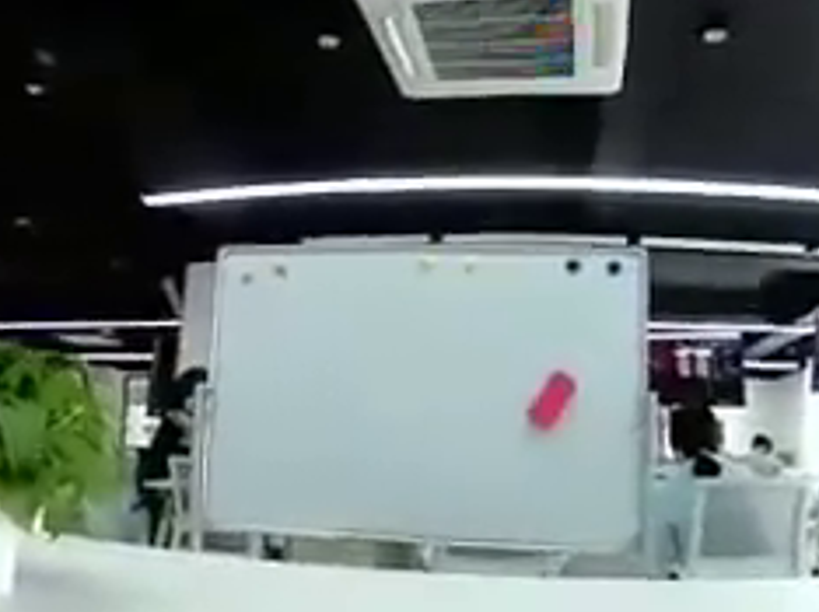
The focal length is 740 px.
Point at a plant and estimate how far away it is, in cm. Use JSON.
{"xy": [5, 421], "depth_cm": 65.8}
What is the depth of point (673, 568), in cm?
246.7
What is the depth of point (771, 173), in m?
4.04
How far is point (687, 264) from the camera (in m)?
5.36
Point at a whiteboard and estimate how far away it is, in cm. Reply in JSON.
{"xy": [379, 368], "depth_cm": 147.8}
